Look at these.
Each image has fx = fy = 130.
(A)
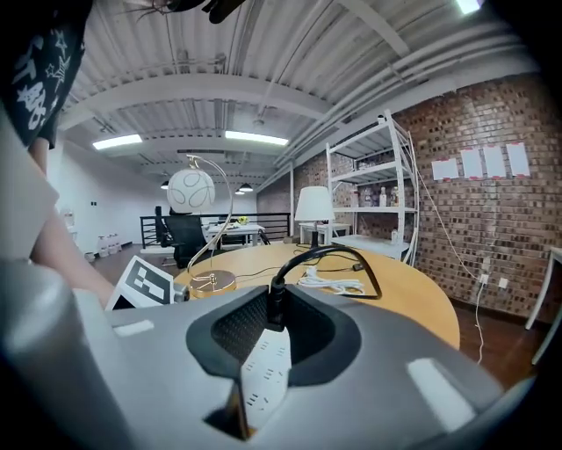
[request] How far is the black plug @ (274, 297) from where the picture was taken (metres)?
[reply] 0.10
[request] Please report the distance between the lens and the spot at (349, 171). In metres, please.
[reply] 1.94
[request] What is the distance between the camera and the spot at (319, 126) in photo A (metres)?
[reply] 2.03
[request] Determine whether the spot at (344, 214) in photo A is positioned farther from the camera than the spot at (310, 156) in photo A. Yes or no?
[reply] no
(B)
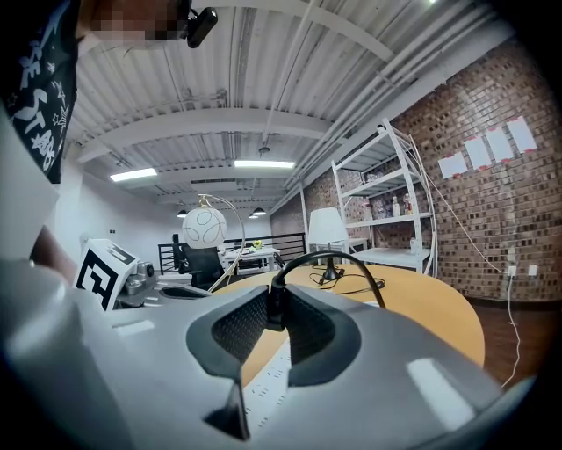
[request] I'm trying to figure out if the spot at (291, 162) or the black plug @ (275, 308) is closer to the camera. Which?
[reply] black plug @ (275, 308)
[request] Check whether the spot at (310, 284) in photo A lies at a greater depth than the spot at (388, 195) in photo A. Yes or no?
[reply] no
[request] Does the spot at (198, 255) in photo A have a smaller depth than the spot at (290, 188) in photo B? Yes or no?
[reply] yes
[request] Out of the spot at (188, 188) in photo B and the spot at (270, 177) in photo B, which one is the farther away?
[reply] spot at (188, 188) in photo B
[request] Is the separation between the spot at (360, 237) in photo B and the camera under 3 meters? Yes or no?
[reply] yes
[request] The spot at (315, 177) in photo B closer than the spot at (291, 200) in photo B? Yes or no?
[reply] yes
